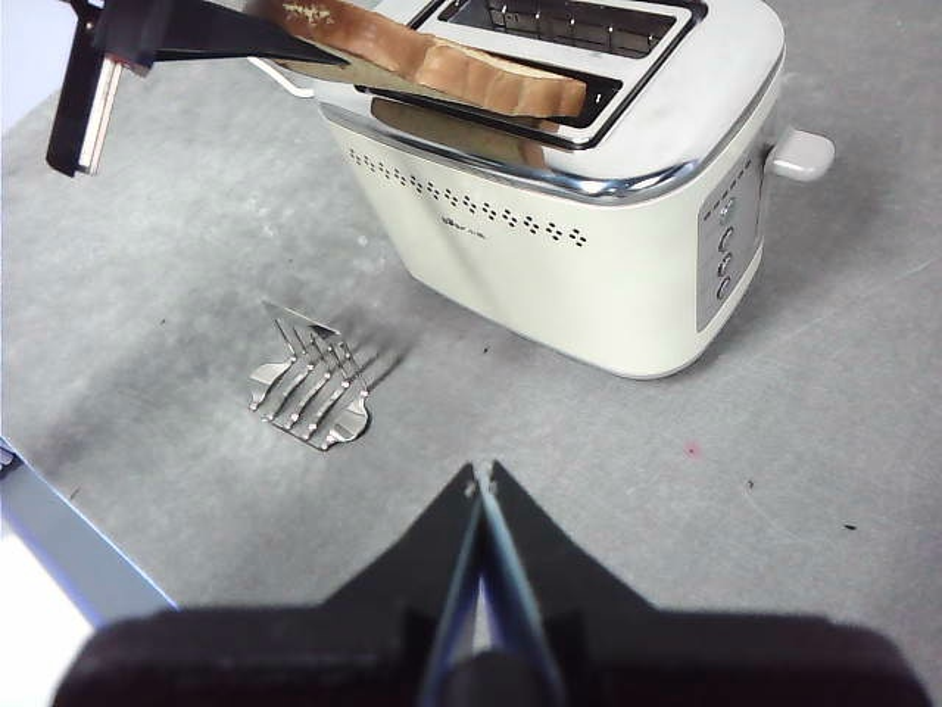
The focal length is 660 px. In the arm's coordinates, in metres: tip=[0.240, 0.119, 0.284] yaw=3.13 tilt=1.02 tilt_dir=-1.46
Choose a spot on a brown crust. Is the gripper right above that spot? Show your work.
Brown crust: at (390, 55)
Going straight down, the gripper lands: below the image
Gap right in the image ≈ -0.044 m
Gap up in the image ≈ 0.211 m
Image right, in the arm's axes = (cos(yaw), sin(yaw)) = (cos(3.13), sin(3.13)) = (-1.000, 0.012)
Image up, in the arm's axes = (-sin(yaw), cos(yaw)) = (-0.012, -1.000)
Move = gap right × image right + gap up × image up = -0.044 × (-1.000, 0.012) + 0.211 × (-0.012, -1.000) = (0.041, -0.212) m
Target = tip + move = (0.240, 0.119) + (0.041, -0.212) = (0.281, -0.093) m
Length of the move = √(0.041² + (-0.212)²) = 0.216 m
Lined up (within 0.02 m)? 0.216 ≥ 0.02, so no
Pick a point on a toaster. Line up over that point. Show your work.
Toaster: at (596, 231)
Going straight down, the gripper lands: below the image
Gap right in the image ≈ 0.032 m
Gap up in the image ≈ 0.184 m
Image right, in the arm's axes = (cos(yaw), sin(yaw)) = (cos(3.13), sin(3.13)) = (-1.000, 0.012)
Image up, in the arm's axes = (-sin(yaw), cos(yaw)) = (-0.012, -1.000)
Move = gap right × image right + gap up × image up = 0.032 × (-1.000, 0.012) + 0.184 × (-0.012, -1.000) = (-0.034, -0.184) m
Target = tip + move = (0.240, 0.119) + (-0.034, -0.184) = (0.206, -0.065) m
Length of the move = √((-0.034)² + (-0.184)²) = 0.187 m
Lined up before the move (within 0.02 m)? 0.187 ≥ 0.02, so no
